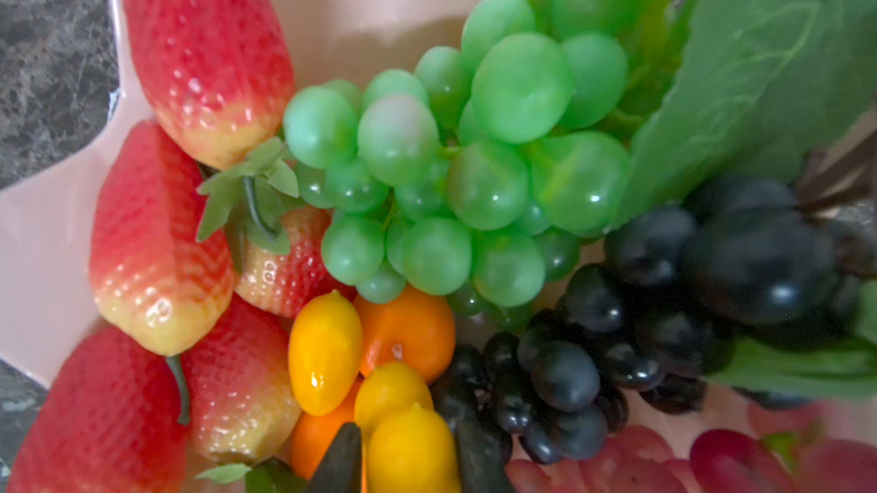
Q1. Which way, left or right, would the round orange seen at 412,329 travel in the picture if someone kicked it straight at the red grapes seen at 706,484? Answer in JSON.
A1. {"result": "right"}

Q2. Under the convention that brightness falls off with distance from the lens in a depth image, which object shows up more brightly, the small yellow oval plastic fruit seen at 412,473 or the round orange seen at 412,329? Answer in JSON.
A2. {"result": "the small yellow oval plastic fruit"}

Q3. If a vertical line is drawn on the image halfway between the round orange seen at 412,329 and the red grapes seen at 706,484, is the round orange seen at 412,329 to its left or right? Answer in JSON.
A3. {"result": "left"}

